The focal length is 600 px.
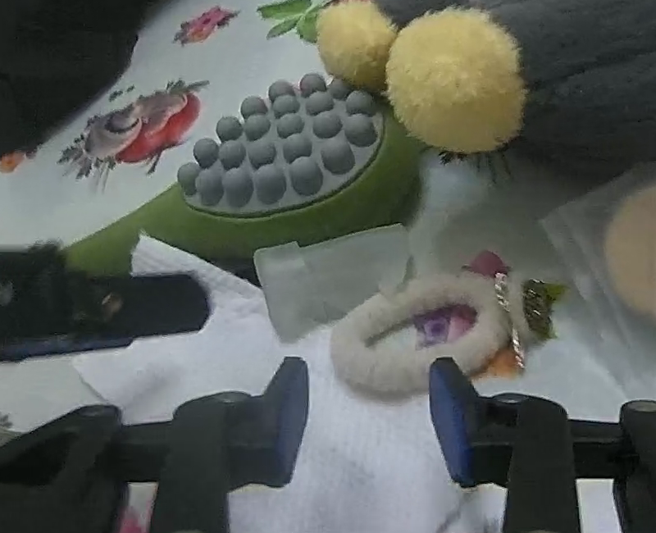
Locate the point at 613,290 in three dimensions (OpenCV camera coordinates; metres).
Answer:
(0.103, 0.010, 0.203)

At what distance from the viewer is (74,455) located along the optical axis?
77mm

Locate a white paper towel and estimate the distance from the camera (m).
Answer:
(357, 457), 0.216 m

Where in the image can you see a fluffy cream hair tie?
[422,330]

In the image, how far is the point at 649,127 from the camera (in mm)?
182

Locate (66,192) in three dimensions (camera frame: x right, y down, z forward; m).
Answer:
(-0.181, -0.049, 0.392)

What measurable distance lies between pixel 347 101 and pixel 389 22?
0.041 metres

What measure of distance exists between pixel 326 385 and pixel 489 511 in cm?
8.2

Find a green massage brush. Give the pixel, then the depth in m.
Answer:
(275, 170), 0.260 m

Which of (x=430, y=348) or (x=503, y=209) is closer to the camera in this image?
(x=430, y=348)

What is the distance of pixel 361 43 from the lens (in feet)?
0.859

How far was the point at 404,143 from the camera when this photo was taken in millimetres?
269

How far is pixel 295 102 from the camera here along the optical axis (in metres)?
0.284

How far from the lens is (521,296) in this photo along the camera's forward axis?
0.230m

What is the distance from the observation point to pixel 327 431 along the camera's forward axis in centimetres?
22.6

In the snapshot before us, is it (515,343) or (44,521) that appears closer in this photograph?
(44,521)

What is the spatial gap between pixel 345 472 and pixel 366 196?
11.6 centimetres

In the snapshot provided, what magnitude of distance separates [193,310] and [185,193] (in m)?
0.106

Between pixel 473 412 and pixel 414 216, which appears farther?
pixel 414 216

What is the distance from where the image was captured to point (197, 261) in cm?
28.1
